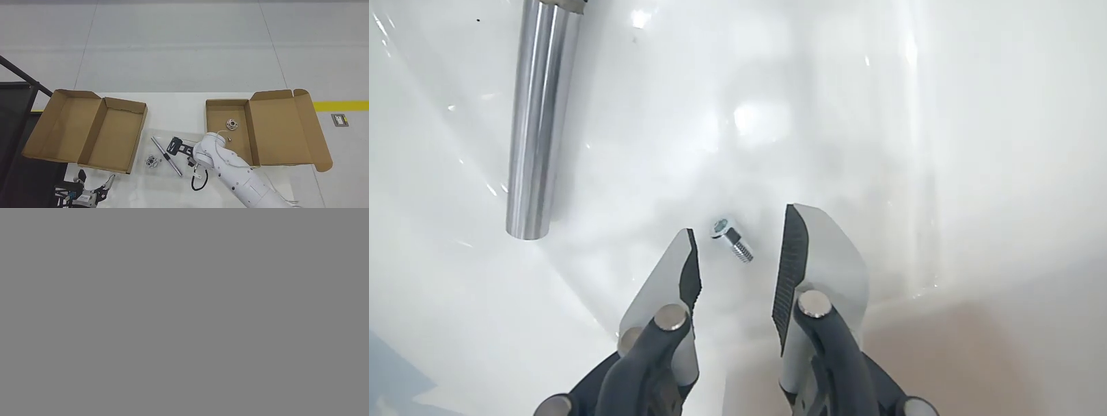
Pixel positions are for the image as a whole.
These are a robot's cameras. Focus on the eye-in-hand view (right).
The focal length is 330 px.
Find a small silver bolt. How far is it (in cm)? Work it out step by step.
Position in the image: (730, 237)
Edge pixels: (714, 224), (752, 255)
Span in the image = √((752 - 714)² + (255 - 224)²) = 49 px
Physical span ≈ 2.2 cm
Depth = focal length · physical span / span in the image = 330 · 2.2 / 49 = 14.8 cm
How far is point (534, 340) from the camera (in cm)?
18.6
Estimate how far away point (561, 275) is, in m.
0.163
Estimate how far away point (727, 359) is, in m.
0.178
